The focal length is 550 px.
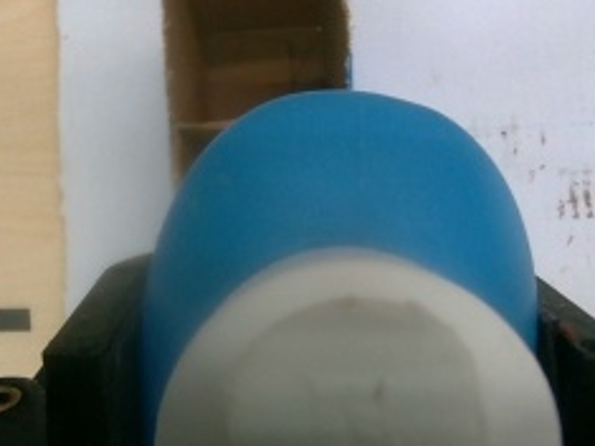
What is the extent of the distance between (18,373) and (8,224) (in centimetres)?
13.8

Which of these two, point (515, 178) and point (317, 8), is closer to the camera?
point (317, 8)

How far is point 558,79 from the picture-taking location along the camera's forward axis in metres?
0.468

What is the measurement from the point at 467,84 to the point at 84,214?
0.340 metres

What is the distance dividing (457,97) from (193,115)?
222 millimetres

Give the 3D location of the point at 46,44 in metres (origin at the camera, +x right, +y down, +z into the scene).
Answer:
(-0.218, -0.155, 0.471)

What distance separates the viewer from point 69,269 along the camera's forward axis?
474mm

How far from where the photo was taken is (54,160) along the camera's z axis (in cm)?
47.4

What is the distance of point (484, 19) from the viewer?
1.529 feet

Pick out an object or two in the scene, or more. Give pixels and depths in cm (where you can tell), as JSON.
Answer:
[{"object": "box", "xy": [254, 54], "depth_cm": 45.8}, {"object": "bottle", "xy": [343, 282]}]

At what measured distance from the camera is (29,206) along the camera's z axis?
0.476 m

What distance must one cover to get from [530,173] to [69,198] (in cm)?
39.1

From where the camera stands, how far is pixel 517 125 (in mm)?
468

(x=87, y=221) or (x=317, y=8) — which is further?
(x=87, y=221)

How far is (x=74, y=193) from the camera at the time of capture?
47.0 centimetres

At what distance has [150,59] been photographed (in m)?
0.465

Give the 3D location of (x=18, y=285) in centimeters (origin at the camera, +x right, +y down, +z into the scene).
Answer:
(-25.3, 5.6, 47.9)
